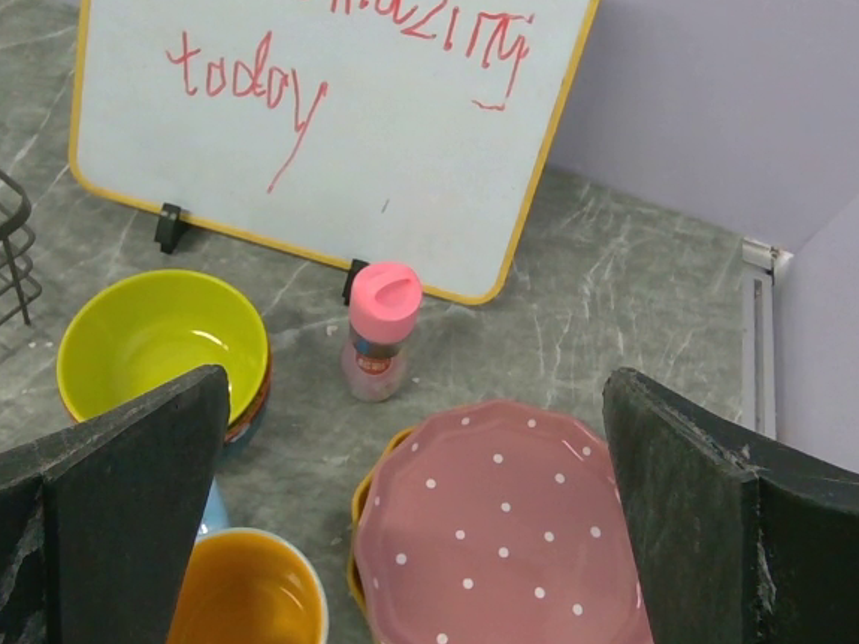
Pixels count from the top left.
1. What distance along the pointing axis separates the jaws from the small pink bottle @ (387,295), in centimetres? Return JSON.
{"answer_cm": 16.6}
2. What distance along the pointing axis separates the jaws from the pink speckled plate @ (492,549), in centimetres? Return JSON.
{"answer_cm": 6.2}
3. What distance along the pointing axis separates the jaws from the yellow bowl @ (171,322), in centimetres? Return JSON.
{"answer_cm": 17.5}
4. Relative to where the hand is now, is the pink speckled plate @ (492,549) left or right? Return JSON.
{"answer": "right"}
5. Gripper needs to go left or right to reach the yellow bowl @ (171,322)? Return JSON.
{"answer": "left"}
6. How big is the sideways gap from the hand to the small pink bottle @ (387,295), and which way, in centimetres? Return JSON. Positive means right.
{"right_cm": -2.6}
